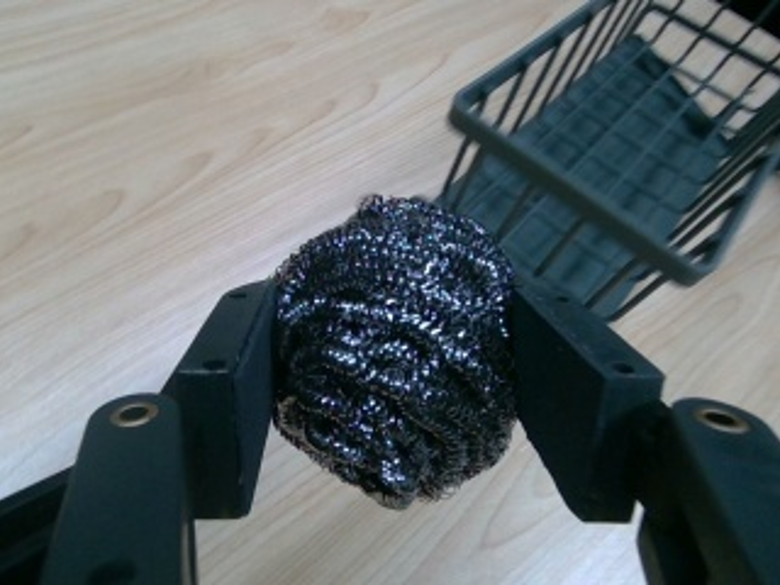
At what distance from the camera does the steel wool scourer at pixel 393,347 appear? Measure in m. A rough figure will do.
I'd estimate 0.09 m.
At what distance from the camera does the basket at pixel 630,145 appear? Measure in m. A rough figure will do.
I'd estimate 0.30 m.
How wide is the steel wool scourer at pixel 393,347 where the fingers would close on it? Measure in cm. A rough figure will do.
4 cm wide.
